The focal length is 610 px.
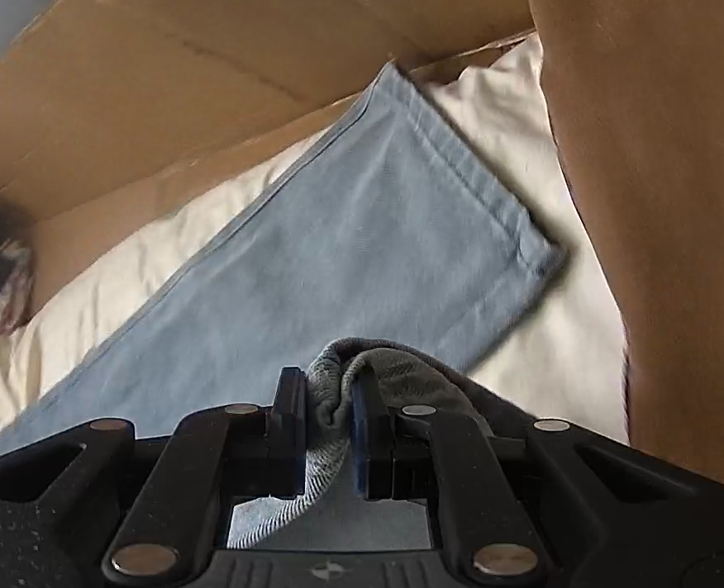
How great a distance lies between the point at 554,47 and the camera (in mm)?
229

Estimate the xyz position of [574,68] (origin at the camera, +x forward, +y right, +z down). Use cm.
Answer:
(22.0, 8.4, -8.6)

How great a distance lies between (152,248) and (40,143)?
19.8 cm

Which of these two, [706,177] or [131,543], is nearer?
[131,543]

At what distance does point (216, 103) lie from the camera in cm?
51.2

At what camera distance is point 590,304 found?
31.8 cm

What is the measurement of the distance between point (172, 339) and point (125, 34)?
0.26m

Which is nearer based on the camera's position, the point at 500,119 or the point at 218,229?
the point at 500,119

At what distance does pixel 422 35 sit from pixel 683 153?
262 millimetres

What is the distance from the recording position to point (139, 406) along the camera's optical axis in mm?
513

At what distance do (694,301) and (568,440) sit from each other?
0.13 metres

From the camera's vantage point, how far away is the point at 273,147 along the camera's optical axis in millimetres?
529

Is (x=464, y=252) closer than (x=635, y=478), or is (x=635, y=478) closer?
(x=635, y=478)

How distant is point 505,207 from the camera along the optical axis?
0.35 meters

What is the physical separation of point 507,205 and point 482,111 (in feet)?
0.24

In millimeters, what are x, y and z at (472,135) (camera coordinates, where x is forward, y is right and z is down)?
(379, 71, -100)

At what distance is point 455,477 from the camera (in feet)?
0.25

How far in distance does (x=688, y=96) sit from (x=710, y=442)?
0.400ft

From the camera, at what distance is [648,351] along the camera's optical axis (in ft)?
0.65

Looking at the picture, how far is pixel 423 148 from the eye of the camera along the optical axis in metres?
0.40

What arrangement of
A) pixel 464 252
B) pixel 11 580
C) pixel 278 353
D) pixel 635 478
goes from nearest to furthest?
pixel 11 580 → pixel 635 478 → pixel 464 252 → pixel 278 353

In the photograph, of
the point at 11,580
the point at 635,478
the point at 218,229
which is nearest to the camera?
the point at 11,580

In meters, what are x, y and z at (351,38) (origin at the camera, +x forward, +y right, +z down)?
(0.415, -0.006, -0.181)
